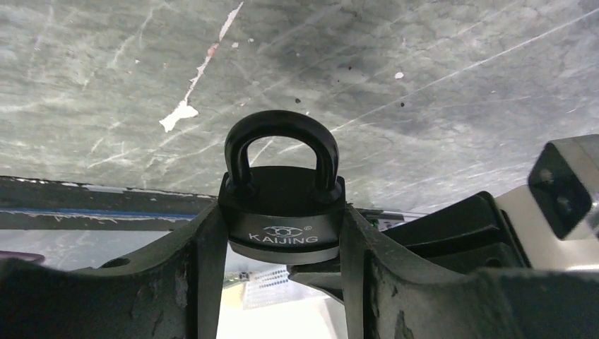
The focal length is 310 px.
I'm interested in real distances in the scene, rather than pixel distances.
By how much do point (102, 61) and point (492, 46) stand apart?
0.233 meters

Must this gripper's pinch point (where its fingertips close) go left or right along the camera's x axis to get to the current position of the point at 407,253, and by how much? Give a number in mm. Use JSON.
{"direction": "right", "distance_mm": 37}

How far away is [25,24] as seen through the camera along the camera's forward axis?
0.435 ft

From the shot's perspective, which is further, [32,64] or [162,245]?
[32,64]

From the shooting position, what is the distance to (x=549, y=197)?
6.55 inches

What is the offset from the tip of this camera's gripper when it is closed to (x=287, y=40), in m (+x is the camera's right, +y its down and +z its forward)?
(0.000, -0.088, 0.016)

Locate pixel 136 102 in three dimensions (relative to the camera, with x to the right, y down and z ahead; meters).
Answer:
(-0.100, -0.043, 0.187)

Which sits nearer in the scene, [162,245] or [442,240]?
[162,245]

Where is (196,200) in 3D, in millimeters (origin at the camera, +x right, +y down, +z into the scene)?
(-115, 33, 344)

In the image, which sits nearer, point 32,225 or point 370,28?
point 370,28

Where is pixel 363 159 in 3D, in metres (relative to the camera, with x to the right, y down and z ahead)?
(0.068, -0.013, 0.320)

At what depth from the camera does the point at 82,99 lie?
0.580 ft

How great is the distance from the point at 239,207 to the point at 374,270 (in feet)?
0.213

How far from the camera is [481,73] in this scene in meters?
0.223

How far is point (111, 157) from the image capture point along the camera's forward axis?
23.7 centimetres

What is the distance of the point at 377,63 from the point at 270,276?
2.516ft

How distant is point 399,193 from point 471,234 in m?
0.287

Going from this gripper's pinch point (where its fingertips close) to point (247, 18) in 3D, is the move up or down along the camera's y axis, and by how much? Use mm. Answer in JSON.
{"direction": "up", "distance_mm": 92}

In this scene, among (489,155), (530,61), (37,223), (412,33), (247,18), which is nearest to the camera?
(247,18)

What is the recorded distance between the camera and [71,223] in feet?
1.069

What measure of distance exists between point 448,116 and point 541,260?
145mm

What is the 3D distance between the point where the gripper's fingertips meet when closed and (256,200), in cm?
2.5

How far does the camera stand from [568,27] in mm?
194

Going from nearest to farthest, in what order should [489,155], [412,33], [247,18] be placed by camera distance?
[247,18] → [412,33] → [489,155]

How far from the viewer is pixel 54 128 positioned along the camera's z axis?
7.70 inches

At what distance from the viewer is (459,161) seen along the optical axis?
1.233 feet
